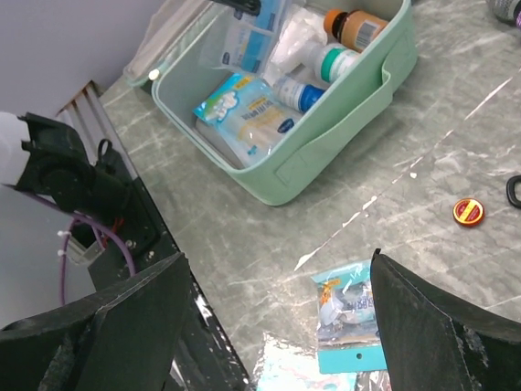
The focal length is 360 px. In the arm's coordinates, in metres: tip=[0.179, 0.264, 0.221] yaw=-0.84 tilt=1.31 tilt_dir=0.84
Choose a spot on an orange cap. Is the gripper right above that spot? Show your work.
Orange cap: at (328, 20)
Where the gripper would land: (380, 323)
Error right in the picture ≈ -0.017 m
Error up in the picture ≈ 0.340 m
Picture right, in the arm's axes = (cos(yaw), sin(yaw)) = (cos(-0.84), sin(-0.84)) = (0.667, -0.745)
Picture up, in the arm's axes = (-sin(yaw), cos(yaw)) = (0.745, 0.667)
Move = error right * picture right + error up * picture up = -0.017 * (0.667, -0.745) + 0.340 * (0.745, 0.667) = (0.242, 0.239) m
New position = tip + move = (0.179, 0.264) + (0.242, 0.239) = (0.421, 0.503) m
Distance to move = sqrt(0.242^2 + 0.239^2) = 0.340 m
Lined up (within 0.02 m)? 0.340 >= 0.02, so no
